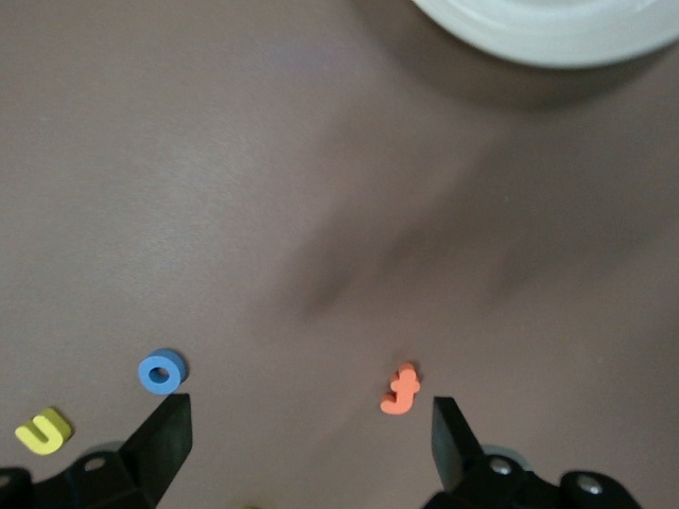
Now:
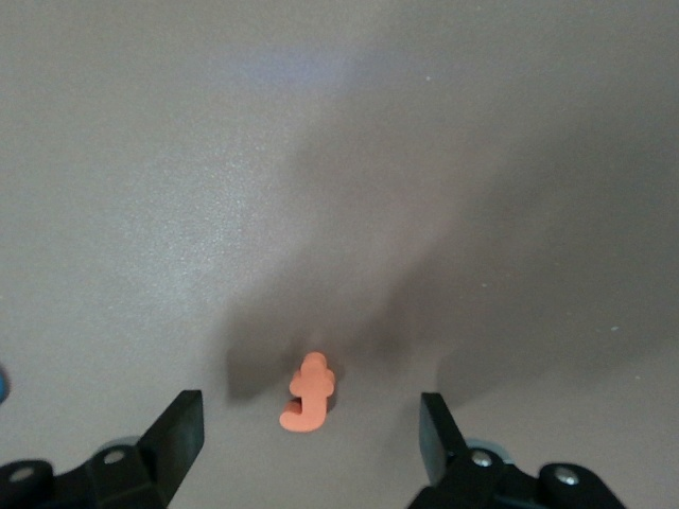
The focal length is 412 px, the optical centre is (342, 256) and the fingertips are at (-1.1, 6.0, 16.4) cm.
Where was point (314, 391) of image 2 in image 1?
[407, 388]
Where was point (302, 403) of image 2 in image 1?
[397, 396]
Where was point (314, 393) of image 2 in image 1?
[407, 390]
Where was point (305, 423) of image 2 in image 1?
[398, 408]
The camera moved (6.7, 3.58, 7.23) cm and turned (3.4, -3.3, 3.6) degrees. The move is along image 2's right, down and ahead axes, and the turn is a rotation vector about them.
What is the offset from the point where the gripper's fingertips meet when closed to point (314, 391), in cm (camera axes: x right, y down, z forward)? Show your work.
In image 1: (407, 388)
Lens distortion: small
Corrected for the turn = (407, 388) rotated by (-3.4, 3.3, -3.6) degrees = (442, 412)
Parallax in x = 442 - 314 = 128 px
Pixels from centre = 442 - 342 = 100 px
Depth = (focal length × move right - pixels from centre × move ahead) / parallax = (412 × 6.7 - 100 × 7.23) / 128 = (2760.4 - 723) / 128 = 2037.4 / 128 = 15.9 cm
Right of the camera = (x - centre x) × depth / focal length = (314 - 342) × 15.9 / 412 = -1.1 cm
Down from the camera = (y - centre y) × depth / focal length = (391 - 256) × 15.9 / 412 = 5.2 cm
From the fingertips = (right, down, depth) - fingertips = (-1.1, 5.2, 15.9) - (-1.1, 6.0, 16.4) = (0.0, -0.8, -0.5) cm
Would closing now pinch that exact spot? yes
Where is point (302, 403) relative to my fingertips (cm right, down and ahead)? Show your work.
In image 1: (397, 396)
Lens distortion: small
Corrected for the turn = (397, 396) rotated by (-3.4, 3.3, -3.6) degrees = (433, 421)
Parallax in x = 433 - 302 = 131 px
Pixels from centre = 433 - 342 = 91 px
Depth = (focal length × move right - pixels from centre × move ahead) / parallax = (412 × 6.7 - 91 × 7.23) / 131 = (2760.4 - 657.93) / 131 = 2102.47 / 131 = 16.0 cm
Right of the camera = (x - centre x) × depth / focal length = (302 - 342) × 16.0 / 412 = -1.6 cm
Down from the camera = (y - centre y) × depth / focal length = (403 - 256) × 16.0 / 412 = 5.7 cm
From the fingertips = (right, down, depth) - fingertips = (-1.6, 5.7, 16.0) - (-1.1, 6.0, 16.4) = (-0.5, -0.3, -0.4) cm
Would closing now pinch that exact spot? yes
